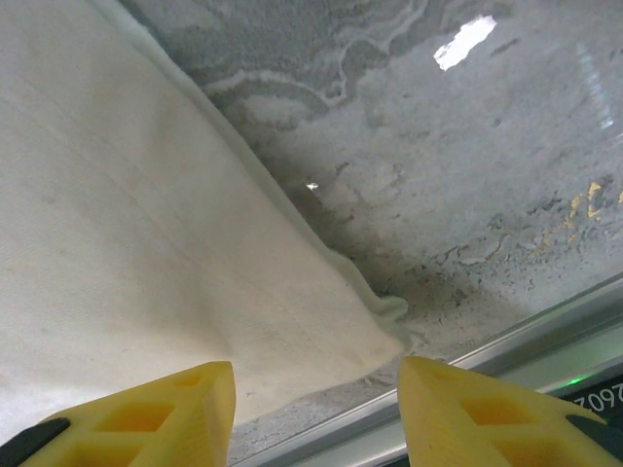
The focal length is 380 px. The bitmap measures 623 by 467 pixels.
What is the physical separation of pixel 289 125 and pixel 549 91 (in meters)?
0.044

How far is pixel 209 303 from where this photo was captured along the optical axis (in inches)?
3.69

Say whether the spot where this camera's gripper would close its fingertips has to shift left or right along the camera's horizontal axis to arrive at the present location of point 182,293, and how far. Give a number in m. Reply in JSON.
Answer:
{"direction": "left", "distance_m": 0.032}

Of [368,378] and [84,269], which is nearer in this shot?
[84,269]

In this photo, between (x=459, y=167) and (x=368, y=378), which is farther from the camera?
(x=368, y=378)

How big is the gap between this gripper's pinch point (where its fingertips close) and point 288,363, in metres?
0.016

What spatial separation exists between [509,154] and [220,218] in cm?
5.7

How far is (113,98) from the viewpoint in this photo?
61 millimetres

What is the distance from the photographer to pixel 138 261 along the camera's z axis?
84mm

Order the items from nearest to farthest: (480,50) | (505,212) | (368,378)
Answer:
(480,50)
(505,212)
(368,378)

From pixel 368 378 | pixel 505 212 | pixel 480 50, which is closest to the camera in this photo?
pixel 480 50

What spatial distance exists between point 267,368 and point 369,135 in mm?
73

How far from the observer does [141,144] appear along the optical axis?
0.219 feet

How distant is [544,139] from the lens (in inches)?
2.70

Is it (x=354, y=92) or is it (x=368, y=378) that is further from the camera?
(x=368, y=378)

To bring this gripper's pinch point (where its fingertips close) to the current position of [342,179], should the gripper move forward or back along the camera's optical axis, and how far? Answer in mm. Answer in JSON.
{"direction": "back", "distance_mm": 21}

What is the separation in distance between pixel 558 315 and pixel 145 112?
139 mm

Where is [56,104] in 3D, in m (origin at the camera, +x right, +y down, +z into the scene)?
(-0.042, -0.021, 0.062)

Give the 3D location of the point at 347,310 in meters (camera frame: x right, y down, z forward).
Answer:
(0.008, 0.019, 0.093)

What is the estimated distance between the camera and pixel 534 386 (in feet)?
0.436

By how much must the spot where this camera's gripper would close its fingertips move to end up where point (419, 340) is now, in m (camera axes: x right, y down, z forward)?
(0.029, -0.005, 0.014)

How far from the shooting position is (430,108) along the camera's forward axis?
0.211 ft

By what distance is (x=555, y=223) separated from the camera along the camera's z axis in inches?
3.20

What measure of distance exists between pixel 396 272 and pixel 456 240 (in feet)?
0.050

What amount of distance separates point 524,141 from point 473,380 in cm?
4.8

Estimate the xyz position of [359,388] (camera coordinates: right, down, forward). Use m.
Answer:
(0.015, 0.050, 0.123)

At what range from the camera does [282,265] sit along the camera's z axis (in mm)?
86
